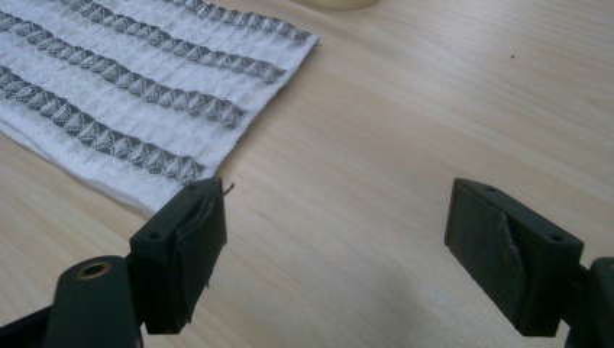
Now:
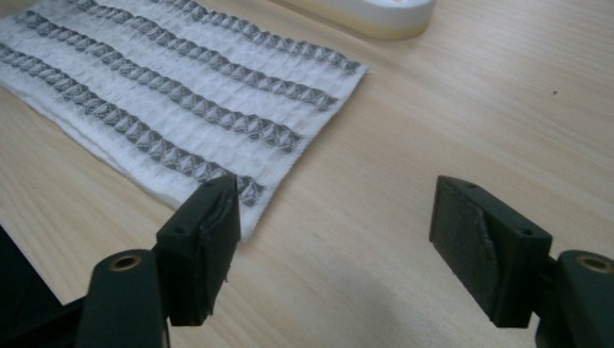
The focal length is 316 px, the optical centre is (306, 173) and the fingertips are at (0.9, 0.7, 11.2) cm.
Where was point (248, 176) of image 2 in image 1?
[188, 156]
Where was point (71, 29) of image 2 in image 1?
out of view
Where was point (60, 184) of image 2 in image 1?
out of view
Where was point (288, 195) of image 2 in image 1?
[233, 173]
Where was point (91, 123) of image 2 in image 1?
[14, 108]
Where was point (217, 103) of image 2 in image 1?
[157, 81]
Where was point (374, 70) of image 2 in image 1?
[326, 40]
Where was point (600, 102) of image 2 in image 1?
[557, 64]
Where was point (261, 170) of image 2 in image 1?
[202, 148]
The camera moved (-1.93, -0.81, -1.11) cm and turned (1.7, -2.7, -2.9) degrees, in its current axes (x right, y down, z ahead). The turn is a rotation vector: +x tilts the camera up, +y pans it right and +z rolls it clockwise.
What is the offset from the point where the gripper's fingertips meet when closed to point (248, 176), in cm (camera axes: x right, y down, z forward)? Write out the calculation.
In image 1: (188, 156)
Lens distortion: small
Corrected for the turn = (188, 156) rotated by (-1.7, 2.7, 2.9) degrees = (206, 160)
Disparity in x = 206 − 248 = -42 px
Pixels from centre = 206 − 306 = -100 px
Depth = (focal length × move right − pixels from centre × move ahead) ÷ disparity = (316 × (-1.93) − (-100) × (-1.11)) ÷ (-42) = (-609.88 − 111) ÷ (-42) = -720.88 ÷ (-42) = 17.2 cm
Right of the camera = (x − centre x) × depth ÷ focal length = (248 − 306) × 17.2 ÷ 316 = -3.2 cm
Down from the camera = (y − centre y) × depth ÷ focal length = (176 − 173) × 17.2 ÷ 316 = 0.2 cm
From the fingertips = (right, down, depth) − fingertips = (-3.2, 0.2, 17.2) − (0.9, 0.7, 11.2) = (-4.1, -0.5, 6.0) cm
Would closing now pinch that exact spot? no
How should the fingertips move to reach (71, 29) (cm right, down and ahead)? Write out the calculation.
In image 1: out of view, so can't triangulate
Depth by eye ≈ 24.7 cm
Right of the camera ≈ -18.6 cm
Down from the camera ≈ -11.4 cm
From the fingertips = (right, down, depth) − fingertips = (-18.6, -11.4, 24.7) − (0.9, 0.7, 11.2) = (-19.5, -12.1, 13.5) cm
Would closing now pinch that exact spot? no
